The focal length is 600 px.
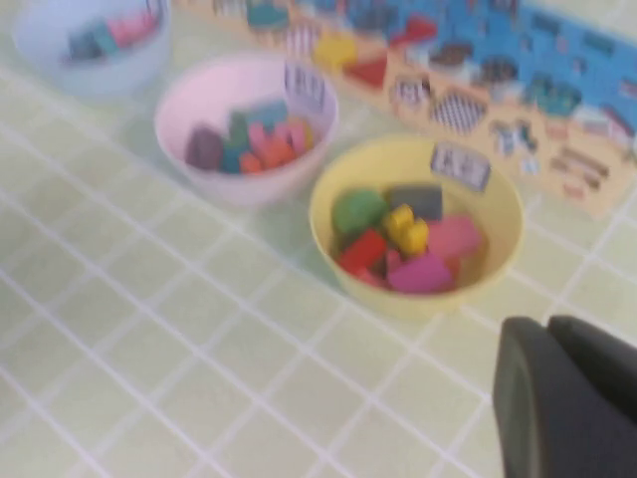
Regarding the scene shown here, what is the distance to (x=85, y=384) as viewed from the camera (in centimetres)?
34.5

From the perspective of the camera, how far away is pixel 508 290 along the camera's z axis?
0.362m

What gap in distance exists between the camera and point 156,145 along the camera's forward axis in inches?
17.63

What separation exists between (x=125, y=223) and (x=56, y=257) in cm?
4.9

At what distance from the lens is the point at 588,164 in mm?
410

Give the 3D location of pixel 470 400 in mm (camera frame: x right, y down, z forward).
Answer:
(86, 84, 326)

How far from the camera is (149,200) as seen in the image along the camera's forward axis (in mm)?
418

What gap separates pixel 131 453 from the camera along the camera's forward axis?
322 mm

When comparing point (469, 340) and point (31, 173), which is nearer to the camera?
point (469, 340)

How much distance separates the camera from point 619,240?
0.378 m

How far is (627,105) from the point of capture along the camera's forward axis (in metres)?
0.439

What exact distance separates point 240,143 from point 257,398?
7.06 inches

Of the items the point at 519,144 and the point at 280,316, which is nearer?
the point at 280,316

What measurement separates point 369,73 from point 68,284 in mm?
272

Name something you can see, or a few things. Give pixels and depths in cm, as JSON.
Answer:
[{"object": "yellow bowl", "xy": [320, 213], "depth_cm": 37.0}]

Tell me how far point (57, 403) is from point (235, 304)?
0.113 m

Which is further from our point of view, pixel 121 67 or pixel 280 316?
pixel 121 67

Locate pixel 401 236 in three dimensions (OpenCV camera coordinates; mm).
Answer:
(54, -6, 354)
